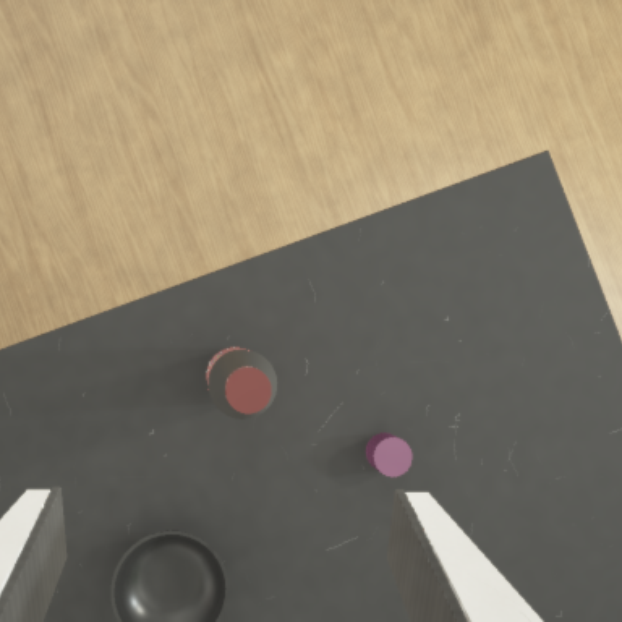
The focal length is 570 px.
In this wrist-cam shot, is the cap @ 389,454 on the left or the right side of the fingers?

Right

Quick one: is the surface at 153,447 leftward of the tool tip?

Yes

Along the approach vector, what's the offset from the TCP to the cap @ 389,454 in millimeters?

348 mm

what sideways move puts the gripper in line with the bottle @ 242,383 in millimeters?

Right 9 mm

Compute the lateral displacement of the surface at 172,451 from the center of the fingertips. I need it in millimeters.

Left 51 mm

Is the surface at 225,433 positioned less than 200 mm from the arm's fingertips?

No

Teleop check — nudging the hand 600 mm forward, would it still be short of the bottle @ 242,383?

No

